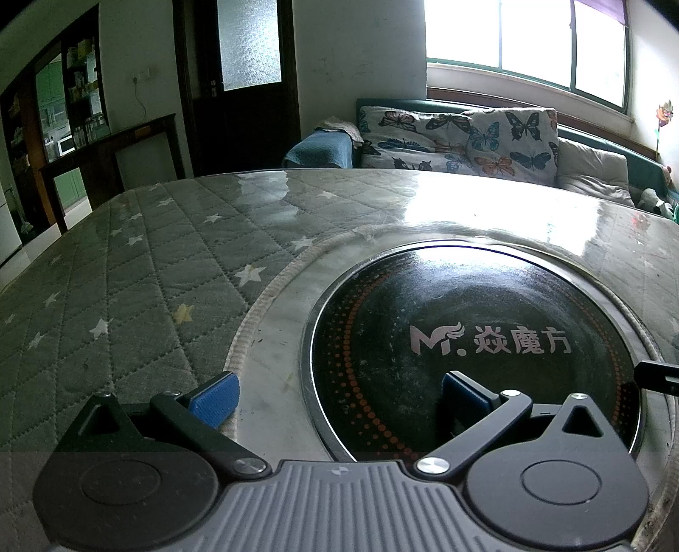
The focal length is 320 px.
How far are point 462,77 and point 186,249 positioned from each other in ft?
8.171

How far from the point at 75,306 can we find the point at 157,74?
94.46 inches

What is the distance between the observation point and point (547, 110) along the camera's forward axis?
4.095 feet

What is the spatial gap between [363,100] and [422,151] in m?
0.516

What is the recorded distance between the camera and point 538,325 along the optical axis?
0.550 ft

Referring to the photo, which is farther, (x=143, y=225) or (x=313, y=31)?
(x=313, y=31)

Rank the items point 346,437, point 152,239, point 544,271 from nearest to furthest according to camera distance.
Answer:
point 346,437
point 544,271
point 152,239

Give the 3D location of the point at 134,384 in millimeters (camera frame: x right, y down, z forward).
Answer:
(-126, 51, 158)

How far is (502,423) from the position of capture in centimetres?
7.6

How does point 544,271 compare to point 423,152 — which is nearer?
point 544,271

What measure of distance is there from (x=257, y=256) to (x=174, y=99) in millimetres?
2308

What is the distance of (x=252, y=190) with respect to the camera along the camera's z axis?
1.319 feet

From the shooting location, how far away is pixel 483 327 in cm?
17.2

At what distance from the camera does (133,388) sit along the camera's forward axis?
155mm

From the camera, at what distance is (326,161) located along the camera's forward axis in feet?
3.603

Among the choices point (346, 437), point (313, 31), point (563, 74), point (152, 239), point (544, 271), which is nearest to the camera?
point (346, 437)

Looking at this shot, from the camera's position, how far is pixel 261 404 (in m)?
0.153

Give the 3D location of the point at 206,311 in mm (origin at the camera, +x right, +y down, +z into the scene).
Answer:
(-95, 8, 209)

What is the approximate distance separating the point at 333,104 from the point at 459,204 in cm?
170.9

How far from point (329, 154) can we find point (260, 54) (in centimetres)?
152.8

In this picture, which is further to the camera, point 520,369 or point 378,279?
point 378,279

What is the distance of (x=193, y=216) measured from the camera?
1.154 feet

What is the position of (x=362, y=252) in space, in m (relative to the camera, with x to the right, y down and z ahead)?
(0.017, -0.039, 0.257)
